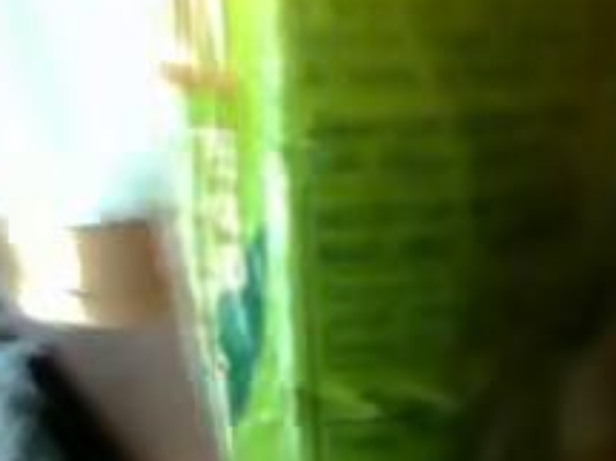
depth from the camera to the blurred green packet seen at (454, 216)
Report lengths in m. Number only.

0.071

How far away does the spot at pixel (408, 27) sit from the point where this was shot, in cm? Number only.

6.6

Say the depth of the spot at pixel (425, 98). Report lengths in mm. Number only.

68

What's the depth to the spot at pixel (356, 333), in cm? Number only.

7.1

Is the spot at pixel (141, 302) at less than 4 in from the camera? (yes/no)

No

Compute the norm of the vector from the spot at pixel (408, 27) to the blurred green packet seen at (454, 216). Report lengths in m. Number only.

0.014

